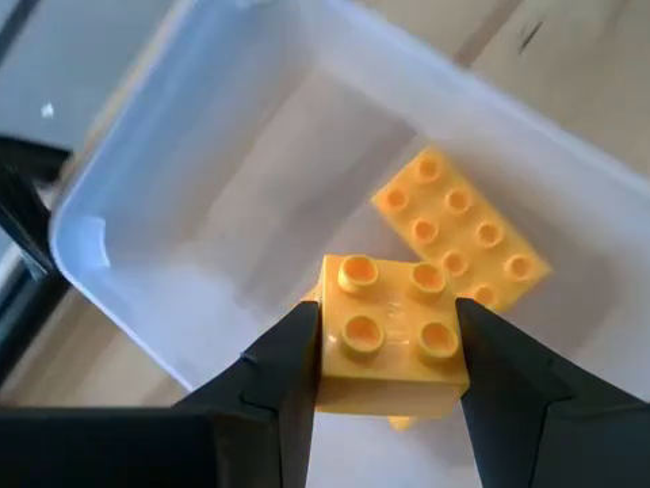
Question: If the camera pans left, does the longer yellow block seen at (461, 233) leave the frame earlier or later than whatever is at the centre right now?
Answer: Earlier.

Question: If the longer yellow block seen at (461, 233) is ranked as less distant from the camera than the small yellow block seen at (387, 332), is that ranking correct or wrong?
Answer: Wrong.

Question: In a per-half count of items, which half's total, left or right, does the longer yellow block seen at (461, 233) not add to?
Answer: Left.

